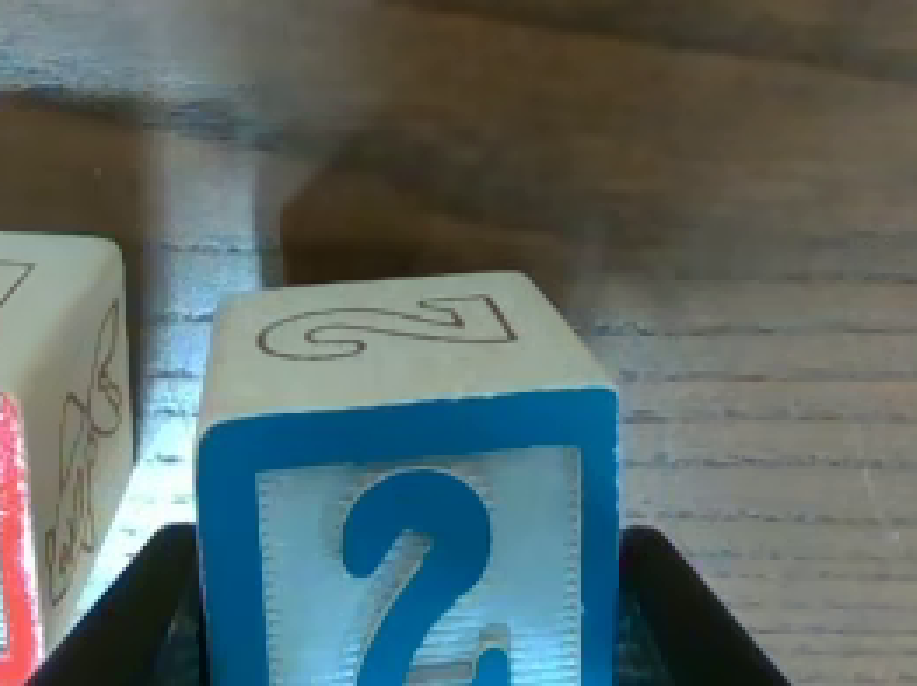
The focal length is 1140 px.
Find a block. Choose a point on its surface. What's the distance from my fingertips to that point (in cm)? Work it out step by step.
Where the fingertips would meet: at (393, 587), depth: about 9.5 cm
Block: at (407, 463), depth: about 8.0 cm
Forward = object depth - fingertip depth = 8.0 - 9.5 = -1.5 cm
Right of the fingertips: about 0.1 cm
Down from the fingertips: about -1.4 cm
Straight-line distance = sqrt(forward^2 + right^2 + down^2) = sqrt((-1.5)^2 + 0.1^2 + (-1.4)^2) = 2.1 cm
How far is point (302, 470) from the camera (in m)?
0.079
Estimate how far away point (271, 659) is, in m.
0.081
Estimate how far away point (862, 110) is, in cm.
10.7
